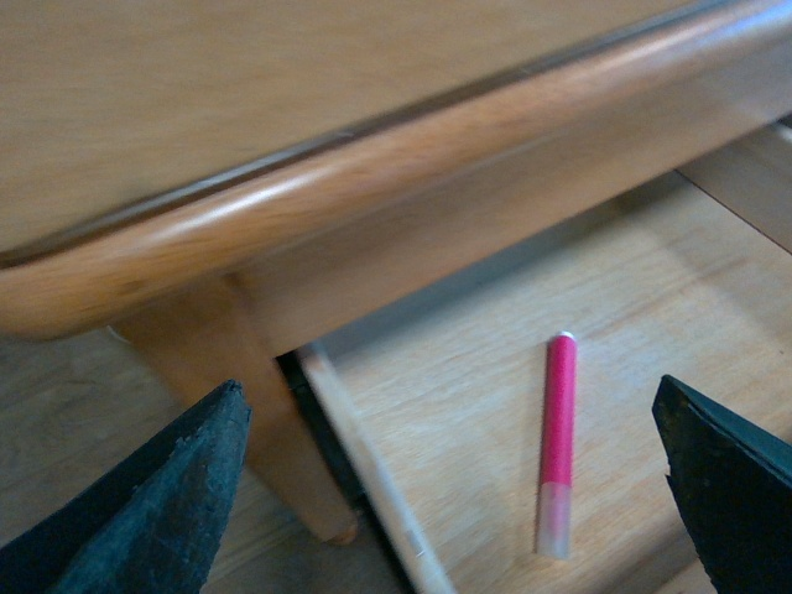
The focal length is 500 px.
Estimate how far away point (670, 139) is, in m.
0.225
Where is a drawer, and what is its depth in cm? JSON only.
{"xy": [663, 285], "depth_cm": 35.3}
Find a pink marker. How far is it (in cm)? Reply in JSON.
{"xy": [562, 349], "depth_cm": 31.3}
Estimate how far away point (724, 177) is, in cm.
38.4
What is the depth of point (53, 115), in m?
0.136
